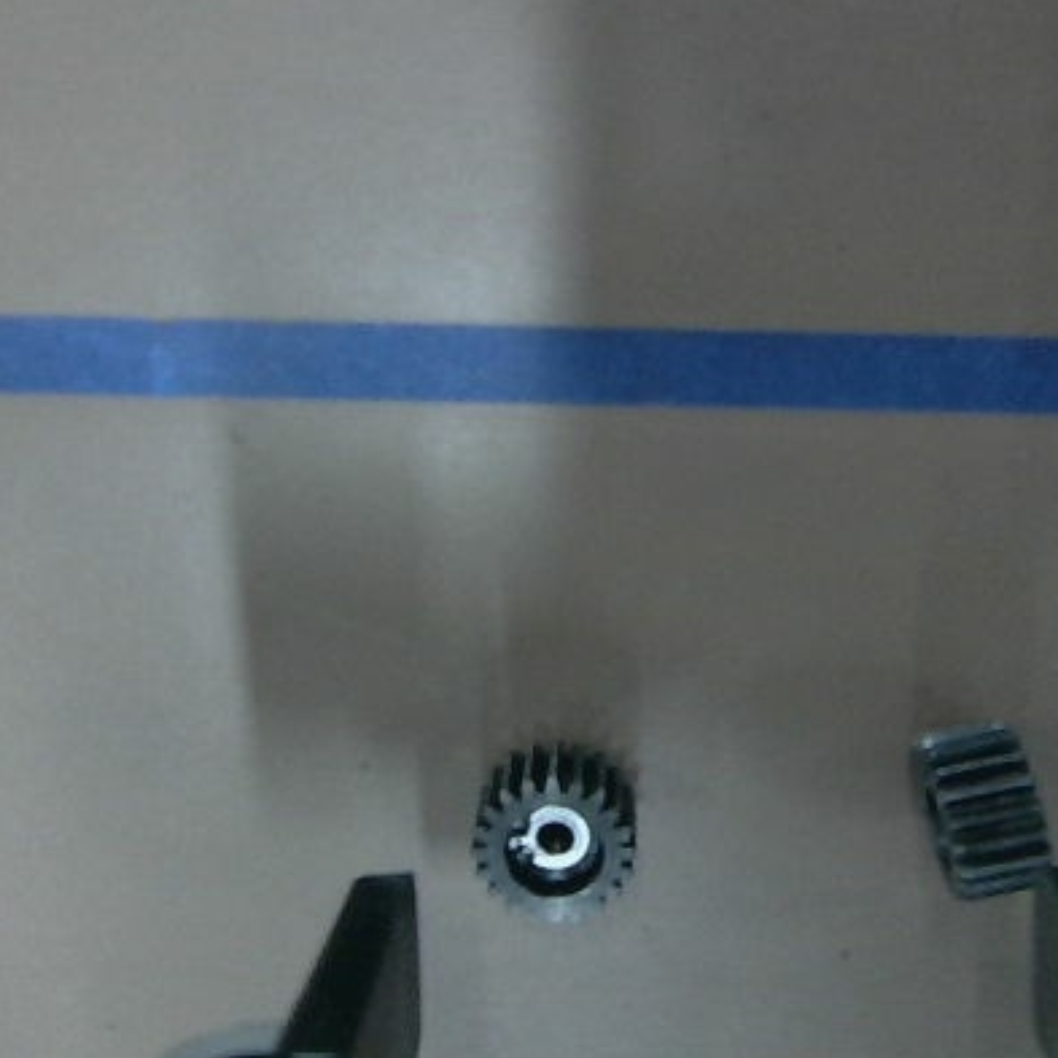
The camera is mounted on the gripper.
- From the viewpoint of someone standing in front of the camera but facing toward the lens, on which side, left or right, does the small dark toothed bearing gear located at x=553, y=830 sit relative to the small dark ribbed bearing gear located at x=973, y=768?
= right
- Counting pixel columns from the left edge, does the small dark ribbed bearing gear located at x=973, y=768 sit in a higher-numbered column than the small dark toothed bearing gear located at x=553, y=830?
= yes
